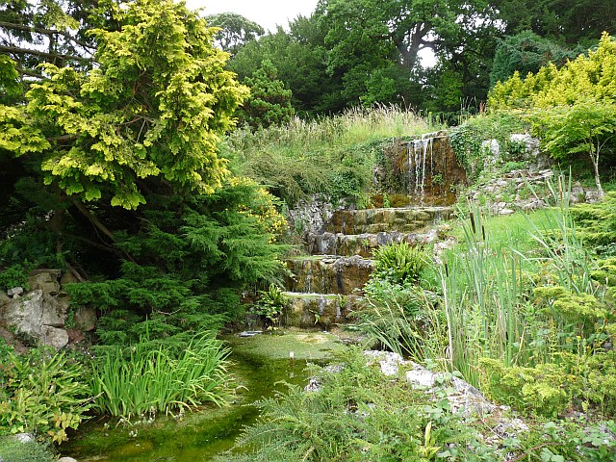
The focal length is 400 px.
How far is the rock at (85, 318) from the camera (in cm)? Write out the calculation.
Endpoints: (85, 306), (85, 331)
Physical size ~ 23.4 cm
Size in the image = 331 - 306 = 25 px
Depth = focal length * physical size / size in the image = 400 * 23.4 / 25 = 374.4 cm
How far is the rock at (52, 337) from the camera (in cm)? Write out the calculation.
Endpoints: (40, 338), (69, 338)
Physical size ~ 24.2 cm
Size in the image = 69 - 40 = 29 px
Depth = focal length * physical size / size in the image = 400 * 24.2 / 29 = 333.8 cm
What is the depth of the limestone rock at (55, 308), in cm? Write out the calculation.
Endpoints: (54, 296), (54, 327)
Physical size ~ 26.7 cm
Size in the image = 327 - 296 = 31 px
Depth = focal length * physical size / size in the image = 400 * 26.7 / 31 = 344.5 cm
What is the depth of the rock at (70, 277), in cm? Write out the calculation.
Endpoints: (60, 280), (78, 280)
Physical size ~ 17.7 cm
Size in the image = 78 - 60 = 18 px
Depth = focal length * physical size / size in the image = 400 * 17.7 / 18 = 393.3 cm
